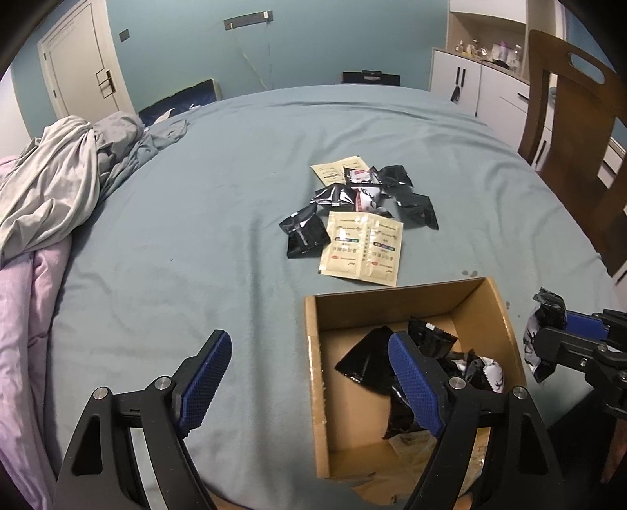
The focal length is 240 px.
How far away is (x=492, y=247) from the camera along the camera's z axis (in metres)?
0.284

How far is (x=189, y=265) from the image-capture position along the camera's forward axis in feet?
0.958

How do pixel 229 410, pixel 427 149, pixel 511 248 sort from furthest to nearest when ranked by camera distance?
pixel 427 149, pixel 511 248, pixel 229 410

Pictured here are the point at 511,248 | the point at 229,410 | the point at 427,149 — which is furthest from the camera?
the point at 427,149

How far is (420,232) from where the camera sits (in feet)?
1.007

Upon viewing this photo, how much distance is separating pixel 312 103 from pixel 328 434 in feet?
2.565

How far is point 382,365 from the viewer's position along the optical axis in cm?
20.1

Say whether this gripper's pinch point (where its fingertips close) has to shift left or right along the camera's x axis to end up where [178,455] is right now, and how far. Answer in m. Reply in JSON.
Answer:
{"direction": "left", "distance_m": 0.035}

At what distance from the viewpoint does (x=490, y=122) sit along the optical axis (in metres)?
0.938

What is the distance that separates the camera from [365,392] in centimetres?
20.2

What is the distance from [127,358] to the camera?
0.713ft

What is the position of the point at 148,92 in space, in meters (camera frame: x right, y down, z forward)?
(-1.267, -1.367, 1.193)

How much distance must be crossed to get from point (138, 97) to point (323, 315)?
2199 millimetres

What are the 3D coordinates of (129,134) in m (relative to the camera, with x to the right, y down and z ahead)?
(-0.522, -0.382, 0.470)

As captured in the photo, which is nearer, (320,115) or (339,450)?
(339,450)

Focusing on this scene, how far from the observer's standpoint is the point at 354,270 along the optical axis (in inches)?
10.40

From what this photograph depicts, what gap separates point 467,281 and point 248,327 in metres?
0.219

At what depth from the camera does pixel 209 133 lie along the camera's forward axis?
556 millimetres

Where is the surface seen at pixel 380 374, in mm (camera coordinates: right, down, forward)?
(63, 97, 198)

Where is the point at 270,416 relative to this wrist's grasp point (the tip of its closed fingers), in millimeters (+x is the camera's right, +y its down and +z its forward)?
(-36, 101, 59)

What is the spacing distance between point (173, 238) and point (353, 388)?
12.49 inches

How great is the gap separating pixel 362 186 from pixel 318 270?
0.456 ft

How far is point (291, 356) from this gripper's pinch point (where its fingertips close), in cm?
10.7

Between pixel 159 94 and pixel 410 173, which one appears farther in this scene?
pixel 159 94

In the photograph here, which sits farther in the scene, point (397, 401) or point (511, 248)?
point (511, 248)

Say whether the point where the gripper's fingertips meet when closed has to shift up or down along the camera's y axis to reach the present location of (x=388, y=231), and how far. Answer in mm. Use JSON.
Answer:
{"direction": "up", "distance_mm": 77}

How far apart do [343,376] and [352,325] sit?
5.1 centimetres
